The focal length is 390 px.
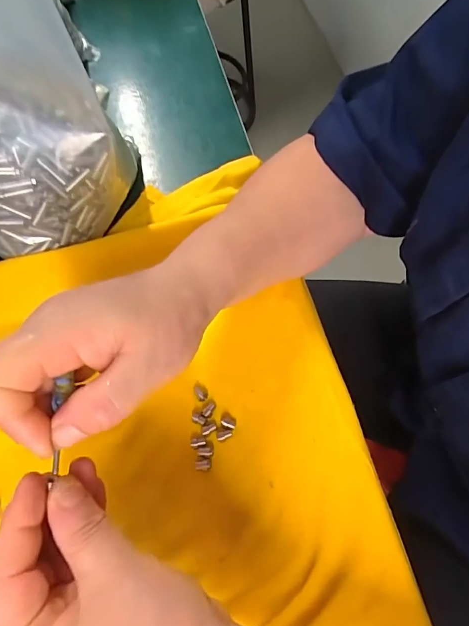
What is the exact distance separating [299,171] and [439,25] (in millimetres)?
112

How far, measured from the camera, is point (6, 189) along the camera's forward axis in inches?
10.19

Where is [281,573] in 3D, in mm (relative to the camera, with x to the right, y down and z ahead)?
(28, 154, 225)

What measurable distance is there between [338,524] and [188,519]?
9.3 centimetres

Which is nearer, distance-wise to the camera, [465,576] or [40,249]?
[40,249]

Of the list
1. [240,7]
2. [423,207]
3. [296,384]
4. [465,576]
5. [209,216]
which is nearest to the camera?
[423,207]

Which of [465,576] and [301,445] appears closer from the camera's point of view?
[301,445]

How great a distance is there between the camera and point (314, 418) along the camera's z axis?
0.265m

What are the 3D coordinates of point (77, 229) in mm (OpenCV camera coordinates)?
(-112, -60, 294)

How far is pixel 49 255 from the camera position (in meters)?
0.291

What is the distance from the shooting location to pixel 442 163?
22.6cm

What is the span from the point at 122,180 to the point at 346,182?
6.98 inches

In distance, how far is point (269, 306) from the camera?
29.4cm

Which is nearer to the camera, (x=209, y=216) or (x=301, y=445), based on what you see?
(x=301, y=445)

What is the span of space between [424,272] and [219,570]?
22.9 centimetres

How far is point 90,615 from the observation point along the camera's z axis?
0.146 m

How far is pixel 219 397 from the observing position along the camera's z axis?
27.2 cm

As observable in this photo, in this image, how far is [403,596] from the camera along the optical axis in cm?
21.8

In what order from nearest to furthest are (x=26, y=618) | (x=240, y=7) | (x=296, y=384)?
(x=26, y=618) → (x=296, y=384) → (x=240, y=7)

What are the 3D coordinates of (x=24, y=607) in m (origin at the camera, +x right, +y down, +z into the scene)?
(-0.077, 0.109, 0.146)

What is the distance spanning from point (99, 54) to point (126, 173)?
0.682ft

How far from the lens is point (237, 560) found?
0.751ft

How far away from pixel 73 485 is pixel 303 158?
0.246 m
